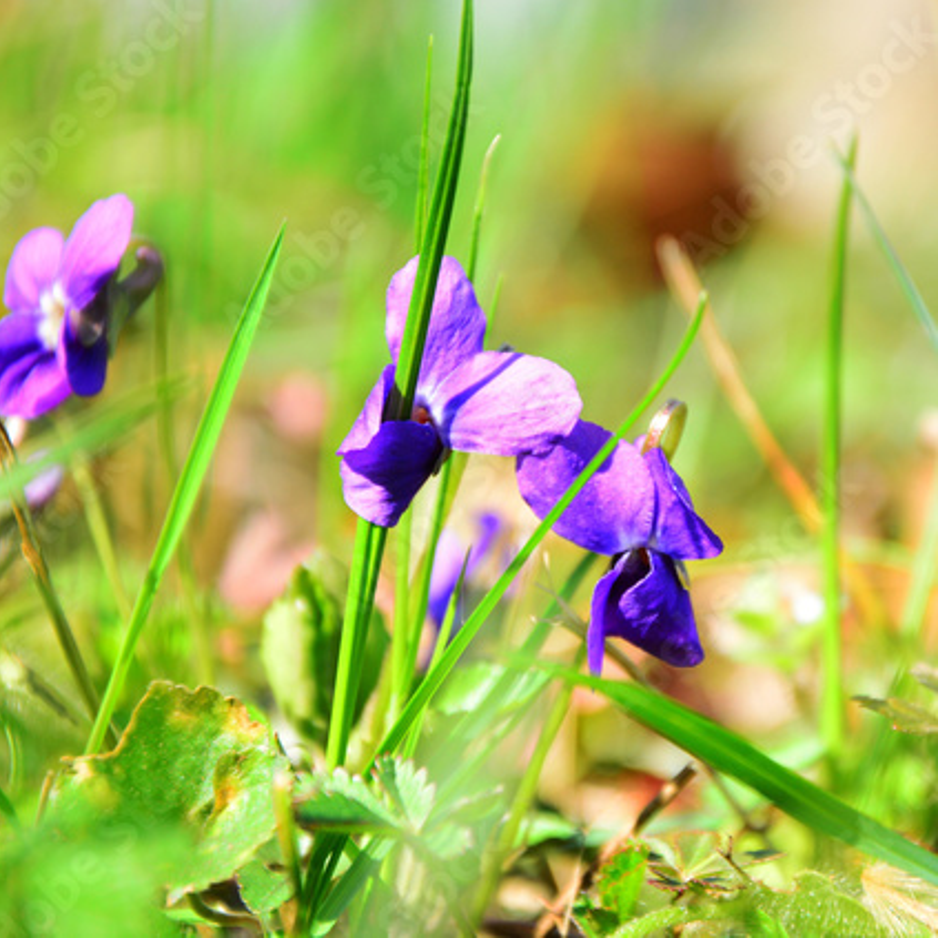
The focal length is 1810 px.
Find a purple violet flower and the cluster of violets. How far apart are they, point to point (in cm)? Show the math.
Purple violet flower: pixel (449, 402), depth ≈ 15.5 cm
Cluster of violets: pixel (546, 466), depth ≈ 15.1 cm
Offset across the image ≈ 1.0 cm
Depth offset = 15.5 − 15.1 = 0.4 cm
Total distance = √(offset across the image² + depth offset²) = √(1.0² + 0.4²) = 1.1 cm
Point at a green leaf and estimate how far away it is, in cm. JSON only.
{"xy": [187, 486], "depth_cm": 16.1}
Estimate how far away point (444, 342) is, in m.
0.155
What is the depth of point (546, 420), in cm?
14.9
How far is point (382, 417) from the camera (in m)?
0.152
